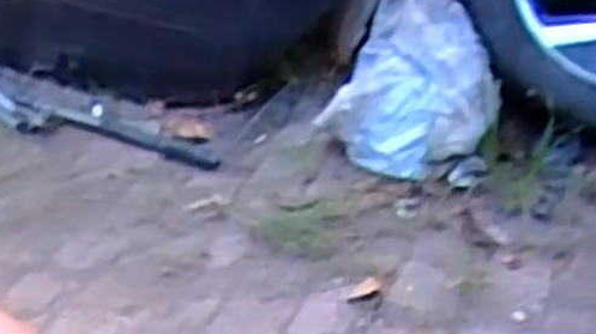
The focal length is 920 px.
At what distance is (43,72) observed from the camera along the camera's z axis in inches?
80.88

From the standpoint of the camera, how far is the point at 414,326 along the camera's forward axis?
131.3 centimetres

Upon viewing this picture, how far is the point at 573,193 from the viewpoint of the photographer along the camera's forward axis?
1.52 m

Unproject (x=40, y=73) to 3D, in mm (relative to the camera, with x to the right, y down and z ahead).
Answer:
(-551, -199, 2048)

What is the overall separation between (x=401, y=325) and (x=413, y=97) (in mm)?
463

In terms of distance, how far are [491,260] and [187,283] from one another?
474mm

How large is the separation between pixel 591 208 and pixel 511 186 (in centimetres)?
13.8

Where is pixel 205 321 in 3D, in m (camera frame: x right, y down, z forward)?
(-0.138, 0.231, 1.385)

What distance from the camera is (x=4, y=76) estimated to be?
6.869 feet

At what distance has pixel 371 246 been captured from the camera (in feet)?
4.85

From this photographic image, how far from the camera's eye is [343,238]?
149.4 cm

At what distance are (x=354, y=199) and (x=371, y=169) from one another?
0.09 meters

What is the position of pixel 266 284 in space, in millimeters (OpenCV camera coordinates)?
(-48, 182, 1431)

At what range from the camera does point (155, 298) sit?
4.762 feet

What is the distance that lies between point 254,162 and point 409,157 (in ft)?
1.05

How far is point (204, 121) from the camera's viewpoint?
74.13 inches

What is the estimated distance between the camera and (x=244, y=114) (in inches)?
74.43

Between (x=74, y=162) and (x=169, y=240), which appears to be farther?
(x=74, y=162)

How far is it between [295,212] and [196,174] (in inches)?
9.77

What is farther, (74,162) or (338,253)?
(74,162)

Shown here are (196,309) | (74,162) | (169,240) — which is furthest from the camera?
(74,162)

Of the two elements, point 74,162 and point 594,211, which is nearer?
point 594,211

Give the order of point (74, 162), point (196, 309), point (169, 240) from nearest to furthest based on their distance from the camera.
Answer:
point (196, 309) → point (169, 240) → point (74, 162)
